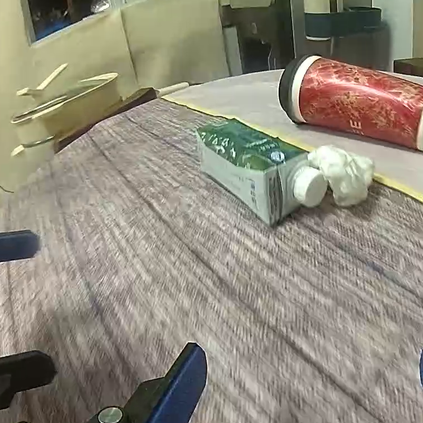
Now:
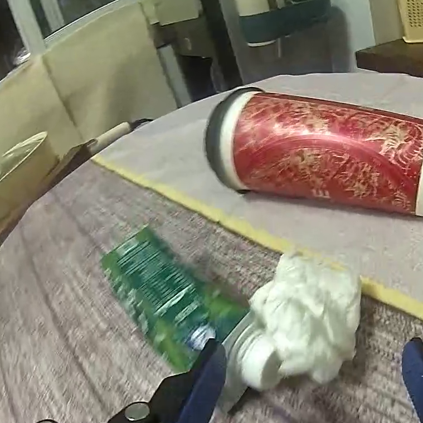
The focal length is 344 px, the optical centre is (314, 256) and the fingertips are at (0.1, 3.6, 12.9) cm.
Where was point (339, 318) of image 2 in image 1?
[360, 169]
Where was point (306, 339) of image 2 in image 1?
[341, 164]
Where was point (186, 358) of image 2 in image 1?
[265, 163]
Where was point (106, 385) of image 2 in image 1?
[173, 214]
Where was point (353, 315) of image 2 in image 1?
[368, 173]
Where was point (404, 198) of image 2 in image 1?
[410, 130]
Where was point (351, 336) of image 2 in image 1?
[366, 183]
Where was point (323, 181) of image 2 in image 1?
[359, 114]
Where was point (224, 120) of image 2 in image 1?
[297, 69]
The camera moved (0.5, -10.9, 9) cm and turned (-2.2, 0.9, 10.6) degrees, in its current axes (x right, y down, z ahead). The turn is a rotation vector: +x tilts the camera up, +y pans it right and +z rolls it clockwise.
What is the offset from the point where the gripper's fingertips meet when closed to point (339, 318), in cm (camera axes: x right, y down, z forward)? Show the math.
Match in image 1: (360, 169)
Lens distortion: small
With the camera's turn undone = (360, 169) rotated by (2.2, -0.9, -10.6) degrees = (337, 148)
Shift in y = 148 - 318 = -170 px
Pixels from centre = 148 - 256 = -108 px
Depth = (focal length * move down - pixels from centre * move ahead) / shift = (344 * (-10.9) - (-108) * 9) / (-170) = (-3749.6 - (-972)) / (-170) = -2777.6 / (-170) = 16.3 cm
Right of the camera = (x - centre x) * depth / focal length = (339 - 314) * 16.3 / 344 = 1.2 cm
Down from the camera = (y - centre y) * depth / focal length = (318 - 256) * 16.3 / 344 = 2.9 cm
Offset = (right, down, depth) - fingertips = (1.2, 2.9, 16.3) - (0.1, 3.6, 12.9) = (1.1, -0.7, 3.4) cm
Between the fingers? no
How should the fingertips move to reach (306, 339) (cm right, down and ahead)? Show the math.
Match in image 1: (341, 164)
Lens distortion: small
With the camera's turn undone = (341, 164) rotated by (2.2, -0.9, -10.6) degrees = (317, 147)
Shift in y = 147 - 339 = -192 px
Pixels from centre = 147 - 256 = -109 px
Depth = (focal length * move down - pixels from centre * move ahead) / shift = (344 * (-10.9) - (-109) * 9) / (-192) = (-3749.6 - (-981)) / (-192) = -2768.6 / (-192) = 14.4 cm
Right of the camera = (x - centre x) * depth / focal length = (306 - 314) * 14.4 / 344 = -0.3 cm
Down from the camera = (y - centre y) * depth / focal length = (339 - 256) * 14.4 / 344 = 3.5 cm
Offset = (right, down, depth) - fingertips = (-0.3, 3.5, 14.4) - (0.1, 3.6, 12.9) = (-0.4, -0.1, 1.5) cm
Between the fingers? maybe
